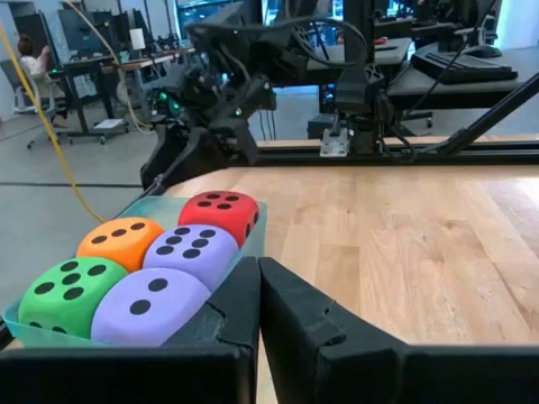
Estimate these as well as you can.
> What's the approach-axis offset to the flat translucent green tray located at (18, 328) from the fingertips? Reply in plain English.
For the fingertips to be even with the flat translucent green tray located at (18, 328), the arm must advance 15.6 cm.
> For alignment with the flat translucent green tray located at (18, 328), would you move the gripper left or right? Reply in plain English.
In this image, the flat translucent green tray located at (18, 328) sits on the gripper's left.
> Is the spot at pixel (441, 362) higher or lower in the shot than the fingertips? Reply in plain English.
The spot at pixel (441, 362) is lower in the shot.
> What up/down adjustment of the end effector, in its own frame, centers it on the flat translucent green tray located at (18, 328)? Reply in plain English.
In the gripper's frame, the vertical correction needed to align with the flat translucent green tray located at (18, 328) is 14.8 cm down.
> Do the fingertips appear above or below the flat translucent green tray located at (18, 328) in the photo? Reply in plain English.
In the photo, the fingertips are above the flat translucent green tray located at (18, 328).
